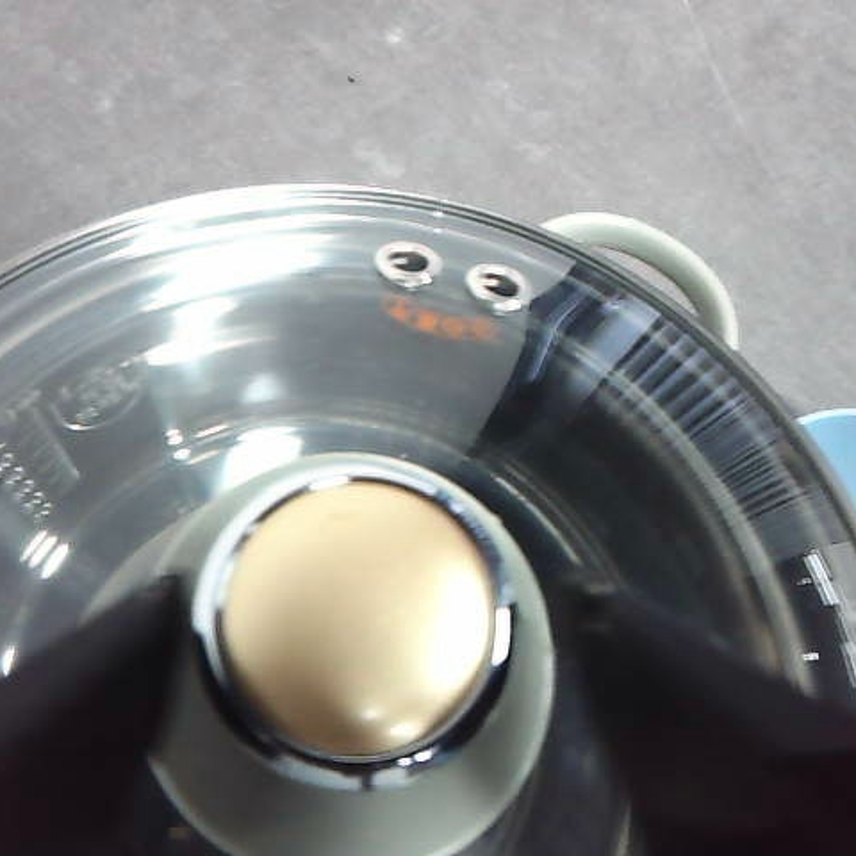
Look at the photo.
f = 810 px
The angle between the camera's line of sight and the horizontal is 64°.
